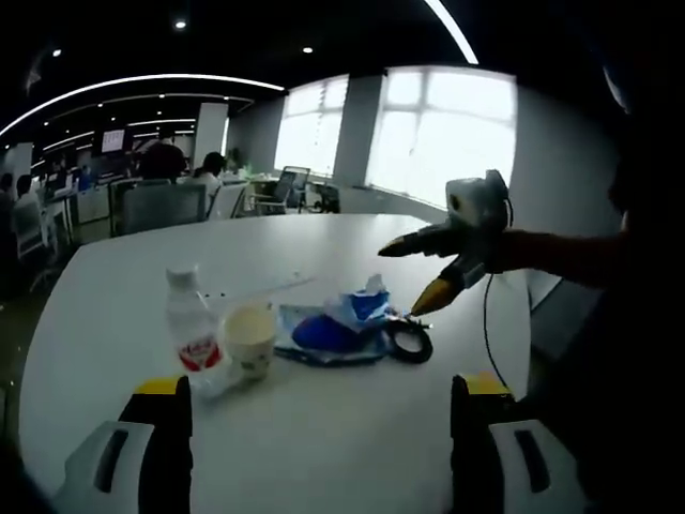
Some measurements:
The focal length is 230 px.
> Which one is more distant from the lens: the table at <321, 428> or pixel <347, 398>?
Pixel <347, 398>
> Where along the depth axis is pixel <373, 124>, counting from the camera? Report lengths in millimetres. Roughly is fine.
~2552 millimeters
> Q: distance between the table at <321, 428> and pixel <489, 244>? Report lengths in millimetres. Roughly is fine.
~308 millimeters
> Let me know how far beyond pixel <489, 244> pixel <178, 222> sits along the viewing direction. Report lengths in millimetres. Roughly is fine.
~660 millimeters
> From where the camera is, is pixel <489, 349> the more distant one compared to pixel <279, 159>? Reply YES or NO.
NO
